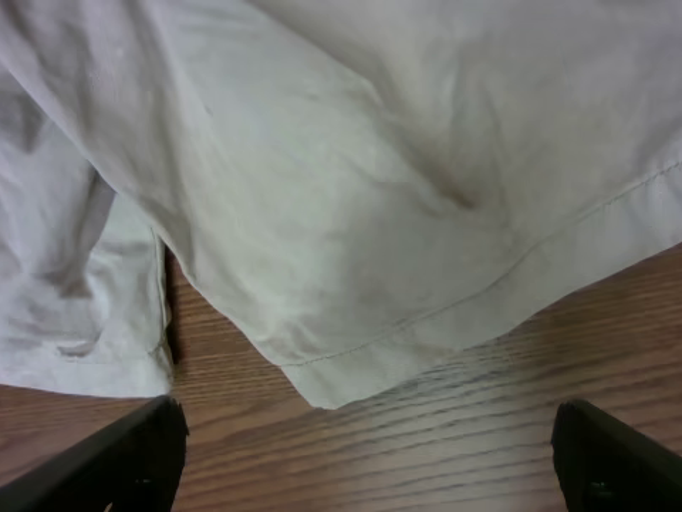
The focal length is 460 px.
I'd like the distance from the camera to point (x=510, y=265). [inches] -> 8.0 inches.
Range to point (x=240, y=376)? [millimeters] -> 253 millimeters.
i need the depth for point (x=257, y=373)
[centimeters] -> 25.1 centimeters.
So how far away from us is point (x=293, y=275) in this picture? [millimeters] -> 228 millimeters.
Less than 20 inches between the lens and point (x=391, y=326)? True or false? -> True.
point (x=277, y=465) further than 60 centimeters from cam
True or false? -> False.
